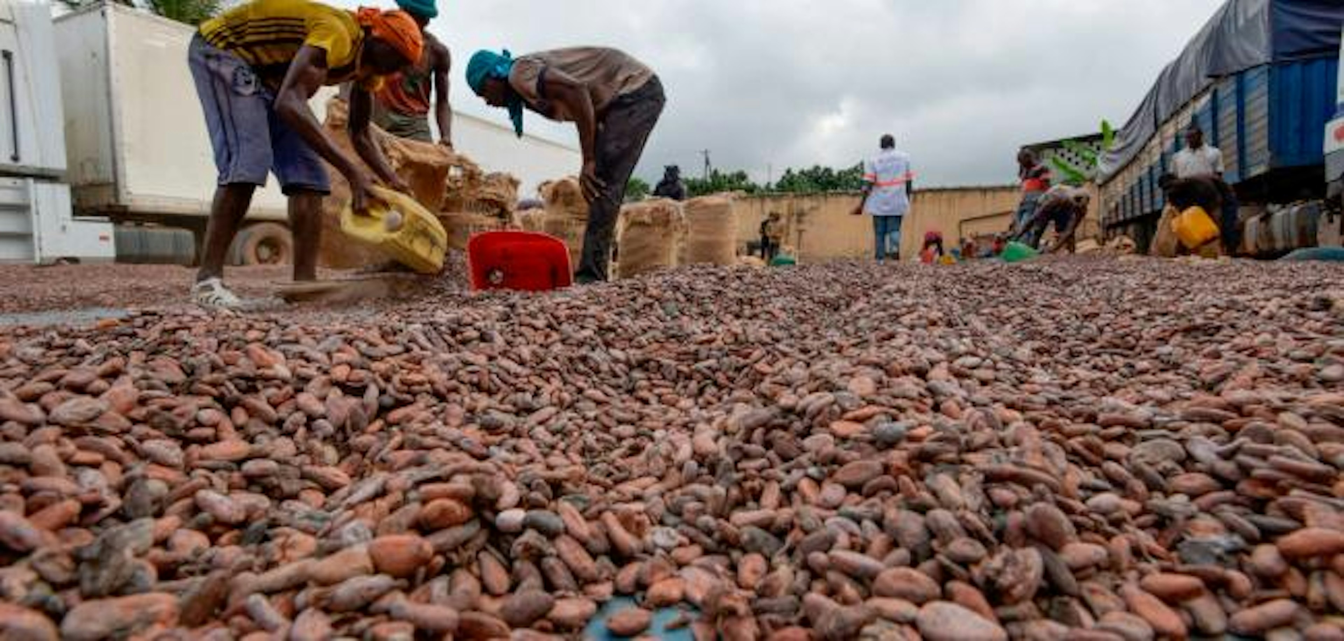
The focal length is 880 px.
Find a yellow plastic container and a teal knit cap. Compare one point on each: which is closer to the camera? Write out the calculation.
Yellow plastic container: pixel (399, 231), depth: about 317.8 cm
Teal knit cap: pixel (496, 71), depth: about 369.8 cm
Depths: 317.8 < 369.8
Closer to the camera: yellow plastic container
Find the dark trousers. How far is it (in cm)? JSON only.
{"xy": [617, 171], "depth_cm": 395.2}
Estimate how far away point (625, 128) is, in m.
3.935
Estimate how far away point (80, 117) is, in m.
6.346
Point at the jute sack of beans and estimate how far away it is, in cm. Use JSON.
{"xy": [401, 160], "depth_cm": 400.5}
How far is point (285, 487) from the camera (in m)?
1.656
